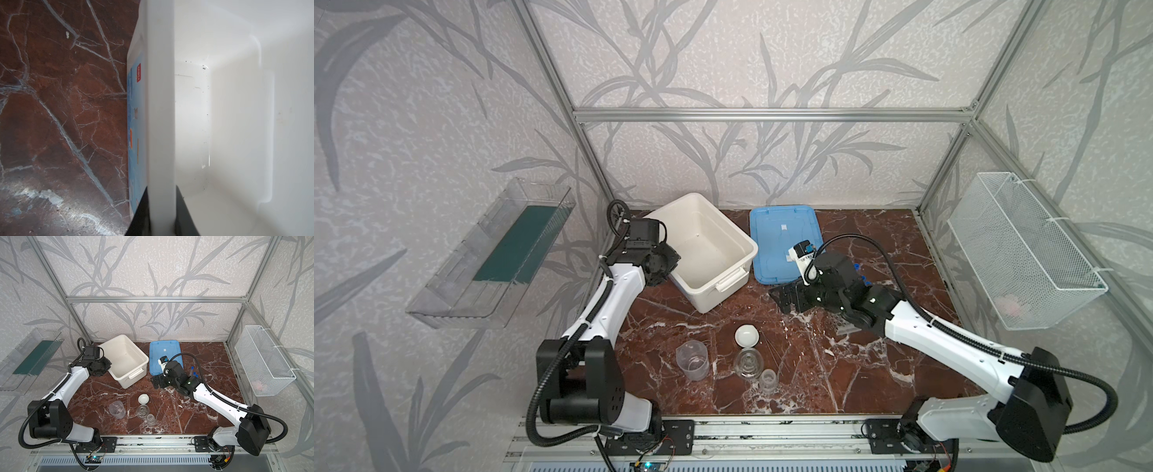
Between the point at (273, 52) and the point at (122, 206), the one that comes first in depth is the point at (273, 52).
Between the point at (250, 159) and the point at (289, 188), the one that comes first in depth is the point at (289, 188).
Between the point at (51, 168) and the point at (219, 208), the one that comes first in depth is the point at (51, 168).
The point at (99, 178) lies at roughly 216mm from the camera.
As the crow flies, the point at (250, 159) to the point at (51, 168) is 315mm.
